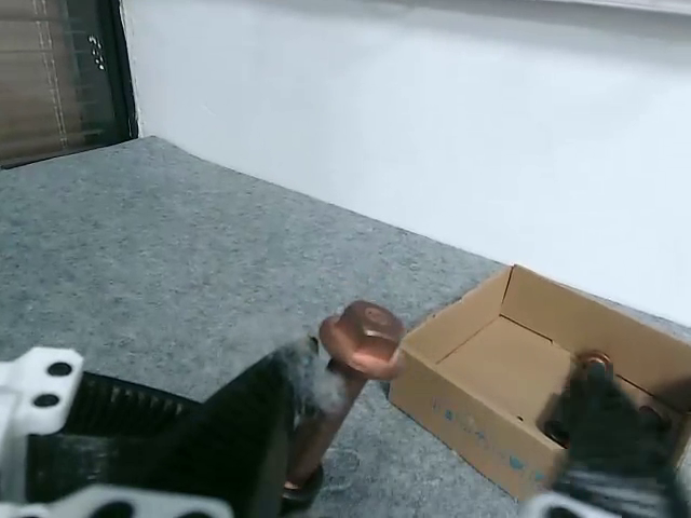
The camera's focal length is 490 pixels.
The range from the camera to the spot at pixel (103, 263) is 49.9 cm.
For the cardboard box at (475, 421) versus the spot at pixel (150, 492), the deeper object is the cardboard box at (475, 421).
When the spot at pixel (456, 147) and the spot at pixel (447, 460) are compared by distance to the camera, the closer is the spot at pixel (447, 460).
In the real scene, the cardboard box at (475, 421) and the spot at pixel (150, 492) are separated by 27.3 cm, point to point.
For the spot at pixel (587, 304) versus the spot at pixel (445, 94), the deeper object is the spot at pixel (445, 94).
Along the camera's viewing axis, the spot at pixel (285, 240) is 59.1 cm out.
